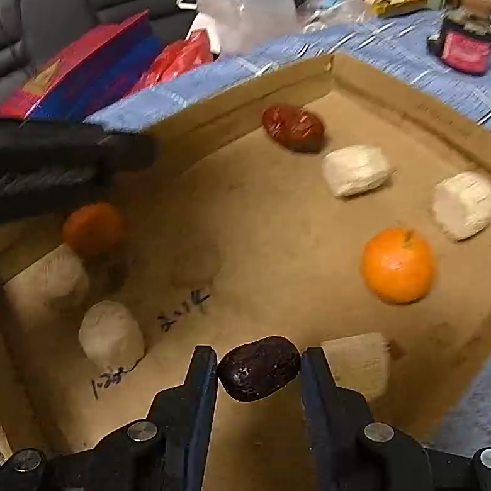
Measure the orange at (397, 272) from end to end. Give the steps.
Physical size: about 3.4 cm
Edges: (397, 228), (397, 303)
Apparent size = 303 - 228 = 75 px
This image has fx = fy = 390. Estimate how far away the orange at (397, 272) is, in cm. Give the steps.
Distance from the camera = focal length * physical size / apparent size = 390 * 3.4 / 75 = 17.7 cm
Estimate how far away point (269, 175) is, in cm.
23.3
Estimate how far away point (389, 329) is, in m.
0.172
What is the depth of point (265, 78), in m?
0.245
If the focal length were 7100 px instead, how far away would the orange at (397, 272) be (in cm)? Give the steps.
Distance from the camera = focal length * physical size / apparent size = 7100 * 3.4 / 75 = 321.9 cm
